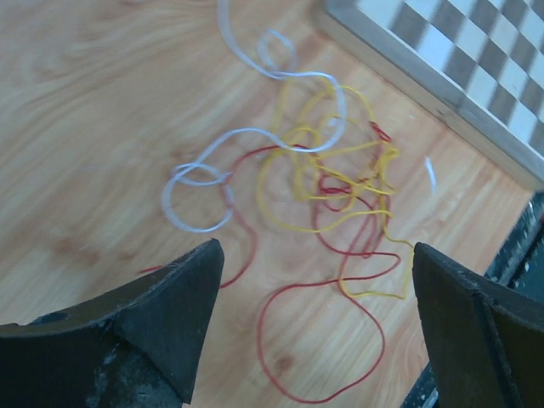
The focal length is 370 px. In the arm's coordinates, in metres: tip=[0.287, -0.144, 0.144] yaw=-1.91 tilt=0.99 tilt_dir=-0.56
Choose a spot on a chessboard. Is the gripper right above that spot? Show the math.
Chessboard: at (491, 59)
Spot straight below the gripper: (257, 240)
Error right in the picture ≈ 0.208 m
Error up in the picture ≈ 0.169 m
Picture right, in the arm's axes = (cos(yaw), sin(yaw)) = (cos(-1.91), sin(-1.91)) = (-0.333, -0.943)
Picture up, in the arm's axes = (-sin(yaw), cos(yaw)) = (0.943, -0.333)
Move = error right × picture right + error up × picture up = 0.208 × (-0.333, -0.943) + 0.169 × (0.943, -0.333) = (0.090, -0.252) m
New position = tip + move = (0.287, -0.144) + (0.090, -0.252) = (0.377, -0.396) m
Length of the move = √(0.090² + (-0.252)²) = 0.268 m
Lined up (within 0.02 m)? 0.268 ≥ 0.02, so no
